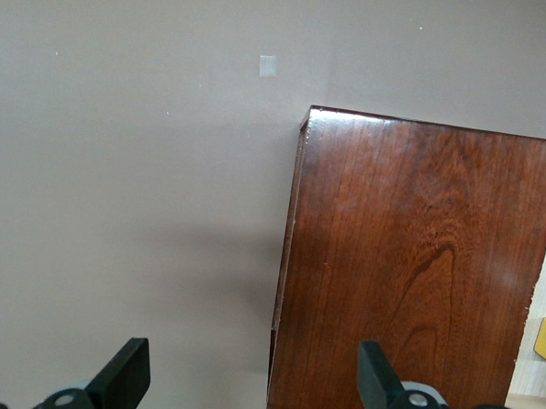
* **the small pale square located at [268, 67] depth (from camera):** 53 cm
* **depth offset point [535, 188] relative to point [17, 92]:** -20 cm
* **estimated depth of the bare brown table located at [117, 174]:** 56 cm
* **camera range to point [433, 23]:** 52 cm
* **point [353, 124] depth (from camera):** 34 cm
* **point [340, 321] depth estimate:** 36 cm
